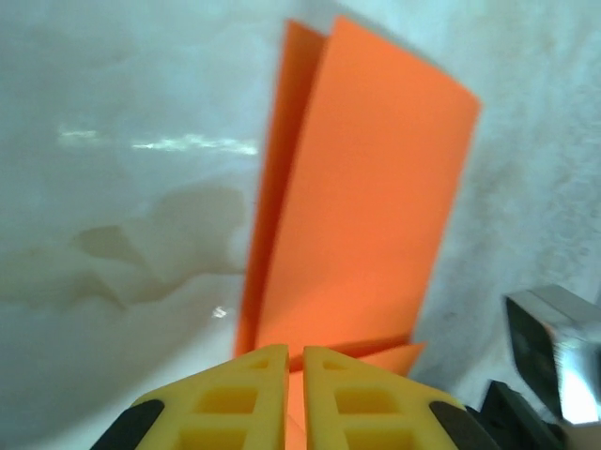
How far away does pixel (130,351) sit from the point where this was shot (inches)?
3.4 in
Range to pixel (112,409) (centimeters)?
8.7 cm
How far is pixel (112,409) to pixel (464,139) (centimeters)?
15.5 cm
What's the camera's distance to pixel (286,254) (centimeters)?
10.9 cm
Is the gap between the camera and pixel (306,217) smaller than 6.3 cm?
No
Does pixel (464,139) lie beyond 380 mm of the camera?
No
